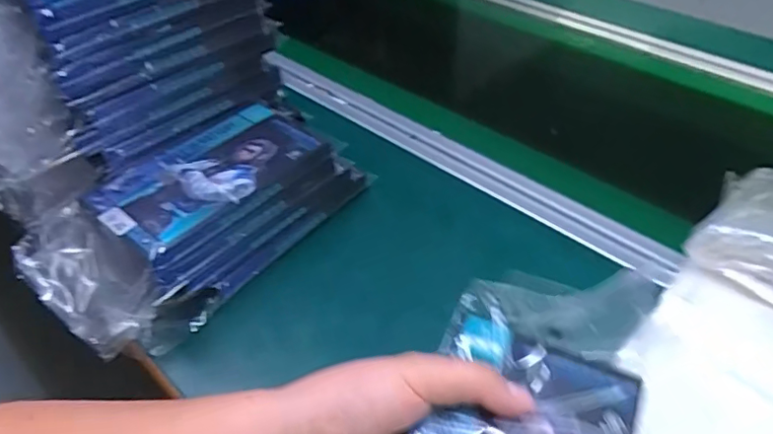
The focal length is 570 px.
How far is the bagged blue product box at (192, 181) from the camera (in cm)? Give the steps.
Opposite edges: (115, 233), (289, 122)
Actual span ≈ 15.8 cm
Span in the image = √((289 − 115)² + (233 − 122)²) = 206 px
Depth = focal length × actual span ÷ span in the image = 570 × 15.8 ÷ 206 = 43.7 cm
